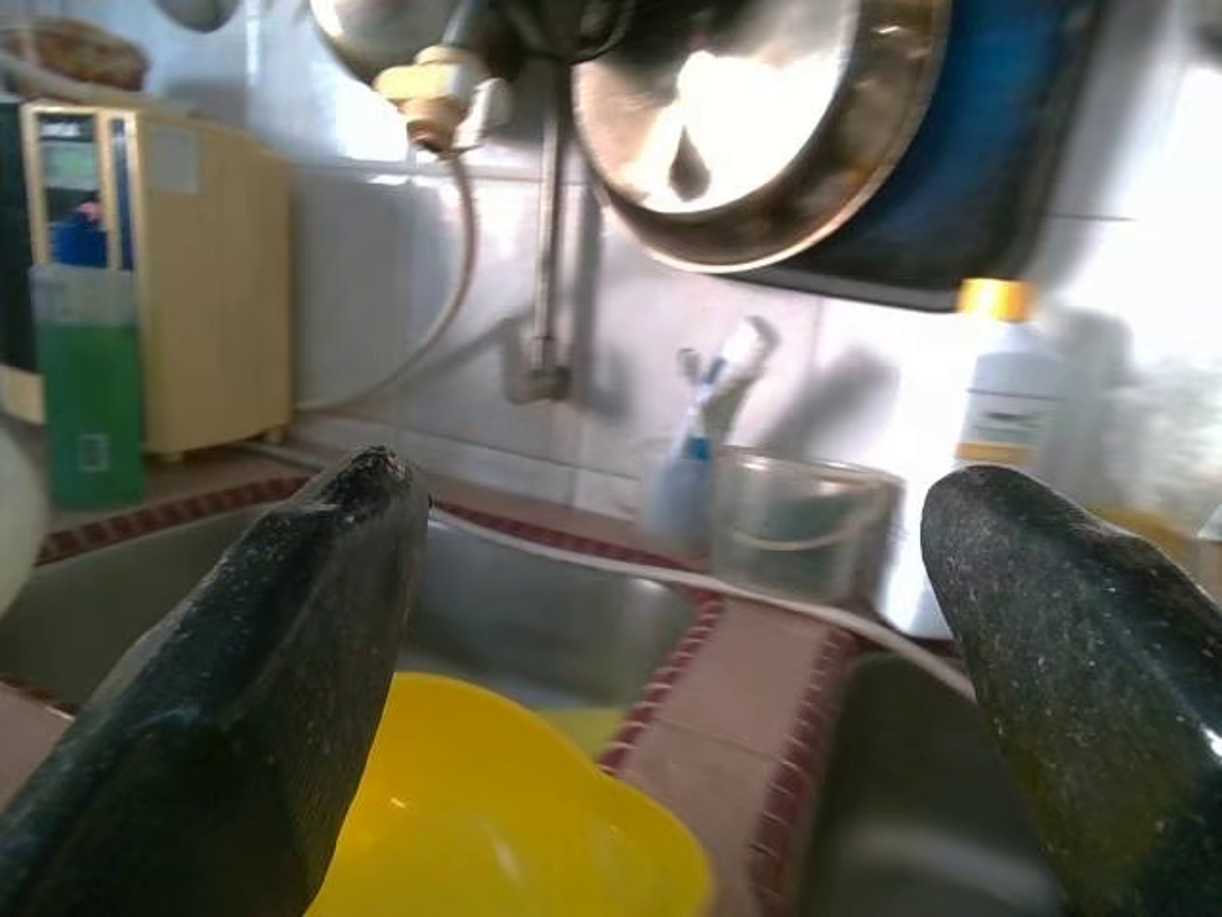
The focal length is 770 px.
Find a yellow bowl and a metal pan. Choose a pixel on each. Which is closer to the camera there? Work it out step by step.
Yellow bowl: at (482, 812), depth: about 22.2 cm
Metal pan: at (739, 123), depth: about 48.6 cm
Comparison: 22.2 < 48.6
Answer: yellow bowl
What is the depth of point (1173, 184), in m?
0.48
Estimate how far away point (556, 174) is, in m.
0.60
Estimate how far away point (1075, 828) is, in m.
0.07
